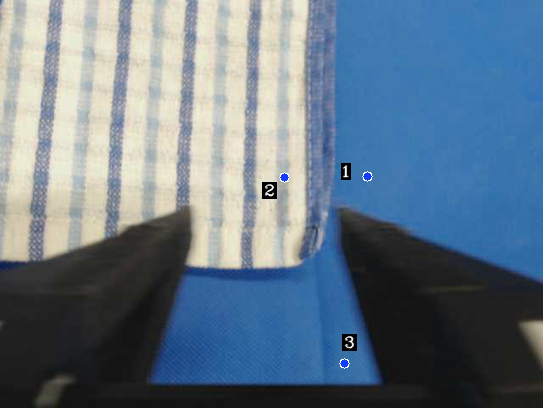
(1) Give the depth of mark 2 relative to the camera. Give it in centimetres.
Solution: 21.5 cm
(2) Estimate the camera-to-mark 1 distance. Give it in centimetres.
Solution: 22.4 cm
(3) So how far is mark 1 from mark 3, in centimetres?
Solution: 7.5 cm
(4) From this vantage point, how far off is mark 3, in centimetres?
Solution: 20.9 cm
